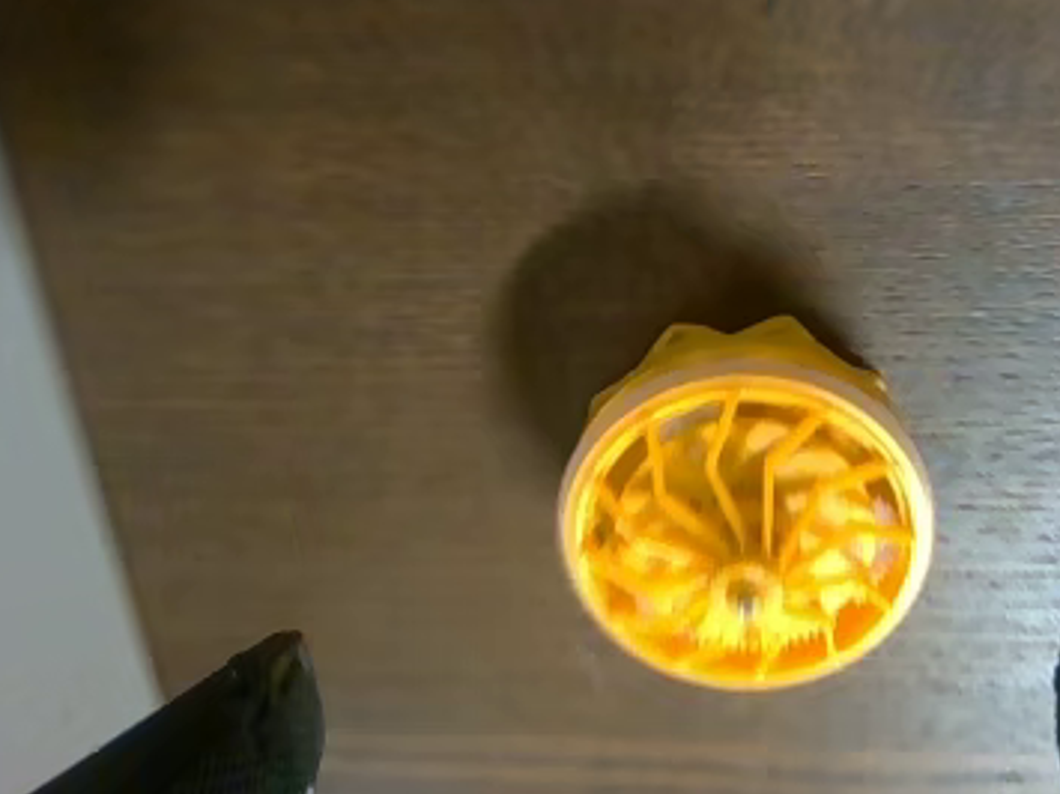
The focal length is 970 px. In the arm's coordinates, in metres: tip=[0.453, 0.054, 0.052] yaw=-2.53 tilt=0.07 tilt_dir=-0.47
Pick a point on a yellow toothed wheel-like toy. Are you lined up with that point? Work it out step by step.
Yellow toothed wheel-like toy: pixel (747, 485)
Where the gripper would land: (673, 489)
Gap right in the picture ≈ 0.010 m
Gap up in the picture ≈ 0.000 m
Picture right, in the arm's axes = (cos(yaw), sin(yaw)) = (cos(-2.53), sin(-2.53)) = (-0.819, -0.574)
Picture up, in the arm's axes = (-sin(yaw), cos(yaw)) = (0.574, -0.819)
Move = gap right * picture right + gap up * picture up = 0.010 * (-0.819, -0.574) + 0.000 * (0.574, -0.819) = (-0.008, -0.006) m
Goal = tip + move = (0.453, 0.054) + (-0.008, -0.006) = (0.445, 0.048) m
Length of the move = sqrt((-0.008)^2 + (-0.006)^2) = 0.010 m
Lined up (within 0.02 m)? 0.010 < 0.02, so yes
